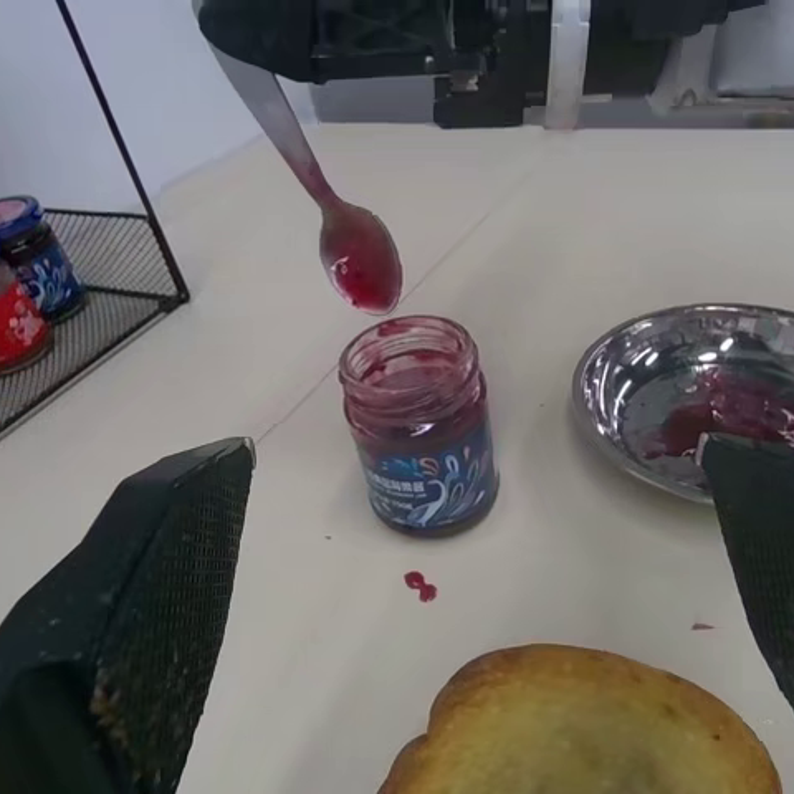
farther item, the jam-smeared round metal dish at [776, 376] vs the jam jar at [412, 379]: the jam-smeared round metal dish
the jam jar at [412, 379] physical width: 5.1 centimetres
the jam jar at [412, 379] real-world length: 8.8 centimetres
Distance (the jam-smeared round metal dish at [776, 376], the jam jar at [412, 379]): 17.8 centimetres
